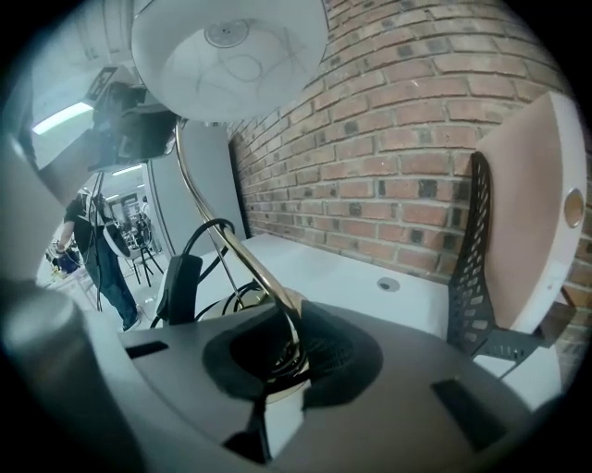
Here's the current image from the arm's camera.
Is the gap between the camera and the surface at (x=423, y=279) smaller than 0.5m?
Yes
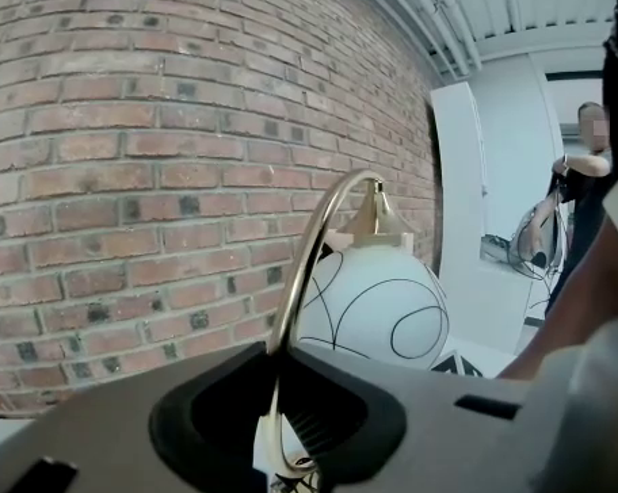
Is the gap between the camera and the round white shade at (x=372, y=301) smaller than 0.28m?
Yes
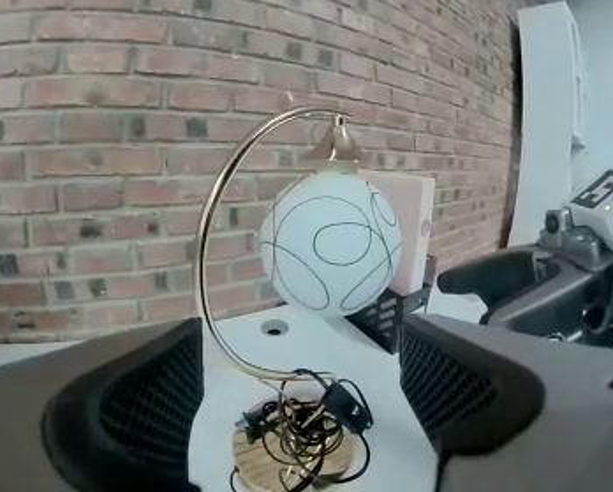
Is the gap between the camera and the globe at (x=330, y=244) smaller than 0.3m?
Yes
